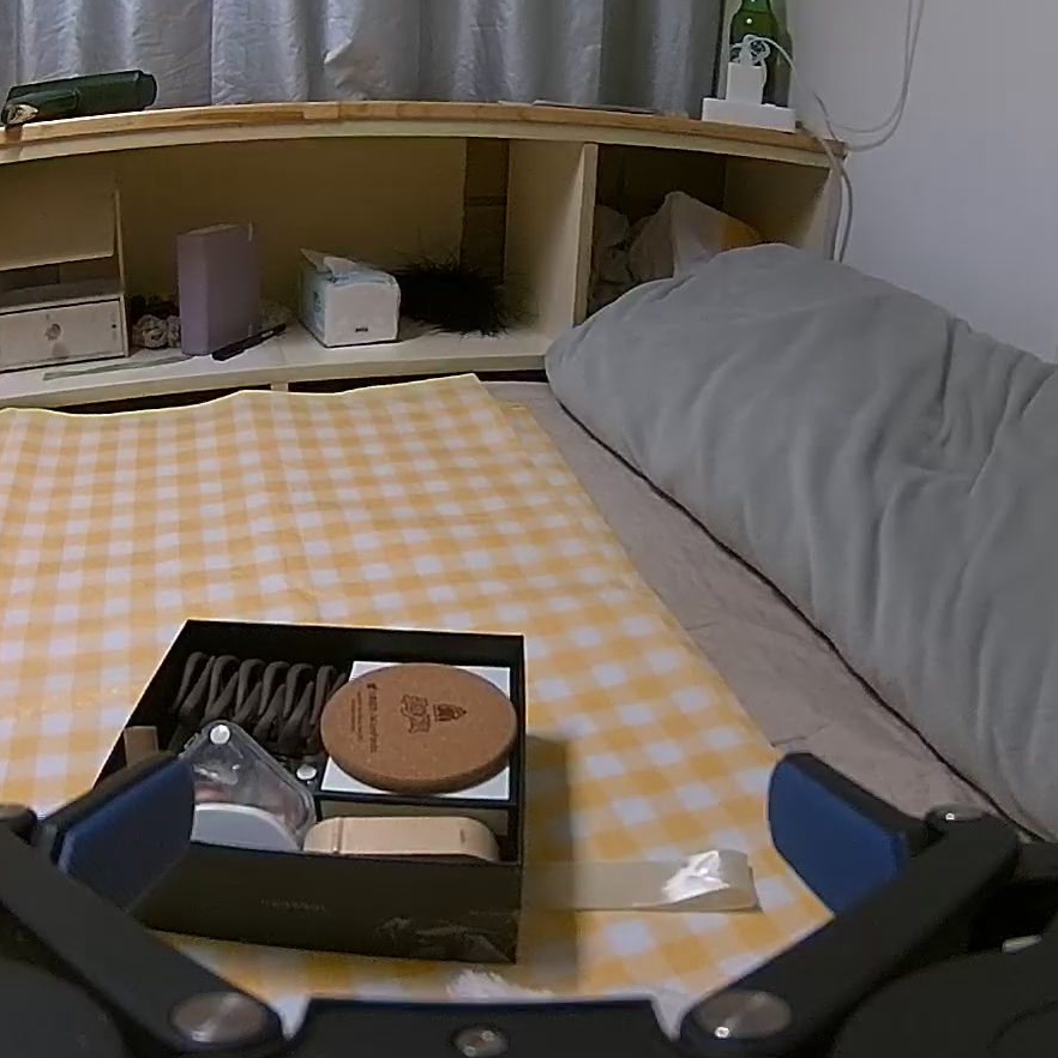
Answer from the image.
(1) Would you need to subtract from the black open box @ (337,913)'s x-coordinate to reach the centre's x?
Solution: No
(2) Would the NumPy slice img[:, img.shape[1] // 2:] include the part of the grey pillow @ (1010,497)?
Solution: Yes
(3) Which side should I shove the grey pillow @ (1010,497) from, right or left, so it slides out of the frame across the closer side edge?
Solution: Left
